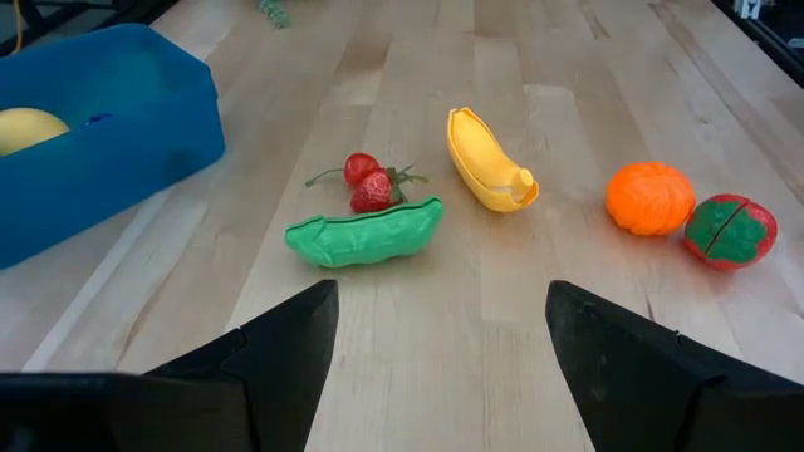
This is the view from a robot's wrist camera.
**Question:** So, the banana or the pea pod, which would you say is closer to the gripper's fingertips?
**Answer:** the pea pod

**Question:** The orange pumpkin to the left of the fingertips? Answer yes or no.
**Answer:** no

